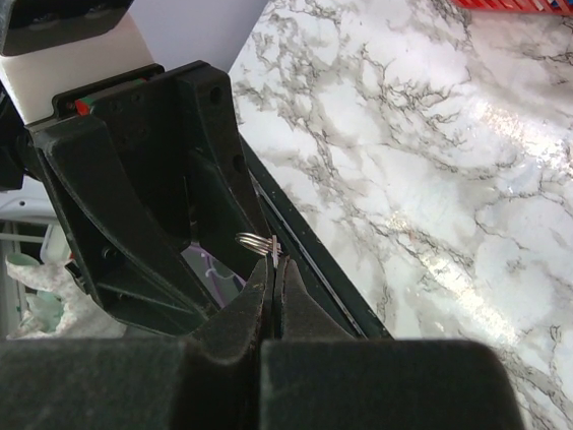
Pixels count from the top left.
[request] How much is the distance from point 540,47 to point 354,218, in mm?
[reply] The distance is about 252 millimeters.
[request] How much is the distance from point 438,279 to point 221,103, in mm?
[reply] The distance is about 308 millimeters.
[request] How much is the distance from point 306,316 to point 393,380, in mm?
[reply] The distance is about 59 millimeters.
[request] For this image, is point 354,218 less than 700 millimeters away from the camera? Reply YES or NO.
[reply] YES
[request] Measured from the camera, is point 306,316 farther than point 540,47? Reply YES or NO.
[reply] NO
